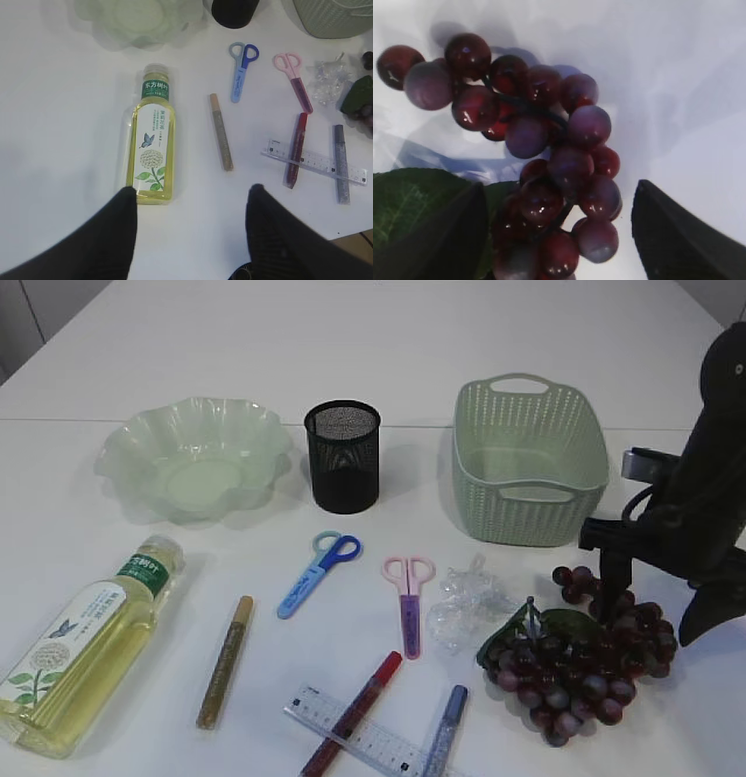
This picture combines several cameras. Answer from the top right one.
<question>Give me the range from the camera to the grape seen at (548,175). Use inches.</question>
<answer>4.6 in from the camera.</answer>
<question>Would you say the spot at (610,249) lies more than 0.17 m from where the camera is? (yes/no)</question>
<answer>no</answer>
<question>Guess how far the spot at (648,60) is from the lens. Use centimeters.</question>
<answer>It's 12.9 cm away.</answer>
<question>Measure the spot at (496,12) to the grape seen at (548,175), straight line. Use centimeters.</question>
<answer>7.4 cm or so.</answer>
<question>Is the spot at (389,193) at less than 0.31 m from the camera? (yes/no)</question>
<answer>yes</answer>
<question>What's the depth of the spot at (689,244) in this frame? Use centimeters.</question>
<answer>Estimated at 7.4 cm.</answer>
